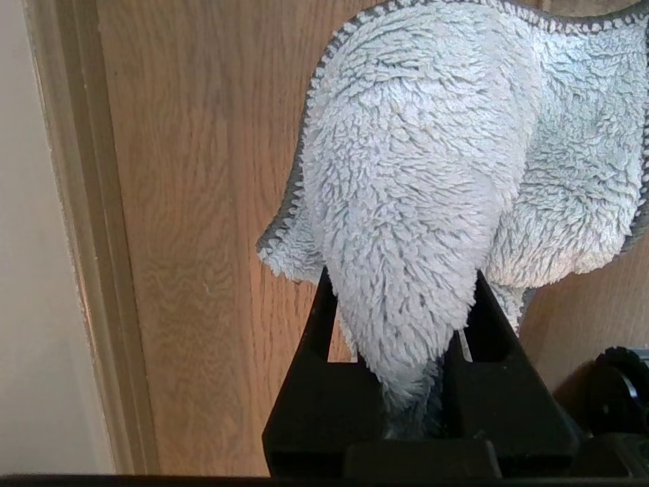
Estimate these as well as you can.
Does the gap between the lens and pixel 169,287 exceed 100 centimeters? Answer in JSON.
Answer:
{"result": false}
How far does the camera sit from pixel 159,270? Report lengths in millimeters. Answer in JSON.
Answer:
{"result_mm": 519}
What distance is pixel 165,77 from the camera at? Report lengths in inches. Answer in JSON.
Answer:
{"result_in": 17.2}
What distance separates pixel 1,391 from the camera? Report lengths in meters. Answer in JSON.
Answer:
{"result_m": 0.369}
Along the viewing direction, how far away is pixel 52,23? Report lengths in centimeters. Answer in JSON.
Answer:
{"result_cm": 37.1}
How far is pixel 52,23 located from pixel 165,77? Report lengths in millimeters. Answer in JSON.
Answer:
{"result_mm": 94}
